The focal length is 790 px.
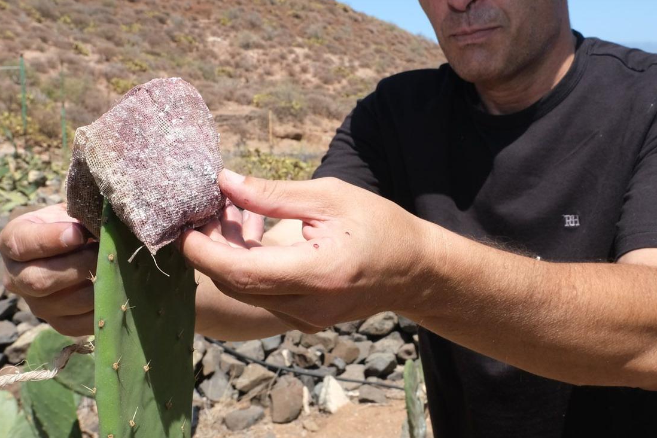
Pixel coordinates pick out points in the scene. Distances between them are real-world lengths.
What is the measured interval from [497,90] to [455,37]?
0.18m

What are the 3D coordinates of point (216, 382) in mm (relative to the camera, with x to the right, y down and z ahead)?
(-744, 1098, 5494)

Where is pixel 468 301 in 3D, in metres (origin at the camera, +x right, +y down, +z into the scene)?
(0.23, 0.14, 1.30)

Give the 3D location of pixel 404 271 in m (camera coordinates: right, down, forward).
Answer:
(0.12, 0.08, 1.20)

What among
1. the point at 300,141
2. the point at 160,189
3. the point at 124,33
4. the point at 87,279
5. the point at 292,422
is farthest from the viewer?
the point at 124,33

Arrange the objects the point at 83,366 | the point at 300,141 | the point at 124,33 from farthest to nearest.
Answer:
1. the point at 124,33
2. the point at 300,141
3. the point at 83,366

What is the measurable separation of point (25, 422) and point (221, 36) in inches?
1141

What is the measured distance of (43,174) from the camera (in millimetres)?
8597

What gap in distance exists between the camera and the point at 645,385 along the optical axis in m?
1.48

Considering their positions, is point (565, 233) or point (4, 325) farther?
point (4, 325)

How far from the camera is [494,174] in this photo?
77.6 inches

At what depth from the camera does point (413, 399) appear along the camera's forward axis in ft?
11.0

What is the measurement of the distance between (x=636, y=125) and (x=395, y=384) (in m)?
4.15

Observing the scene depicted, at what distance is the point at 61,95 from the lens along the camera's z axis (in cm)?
1735

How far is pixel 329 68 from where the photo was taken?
1196 inches

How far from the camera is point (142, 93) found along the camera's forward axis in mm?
1165

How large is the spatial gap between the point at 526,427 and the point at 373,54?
33960 mm

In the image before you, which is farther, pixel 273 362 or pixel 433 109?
pixel 273 362

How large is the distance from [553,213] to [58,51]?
23.9 m

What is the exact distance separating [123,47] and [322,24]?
1428cm

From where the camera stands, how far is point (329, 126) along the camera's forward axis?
2092 cm

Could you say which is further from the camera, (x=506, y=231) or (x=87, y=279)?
(x=506, y=231)

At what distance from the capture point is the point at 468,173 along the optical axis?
6.69ft
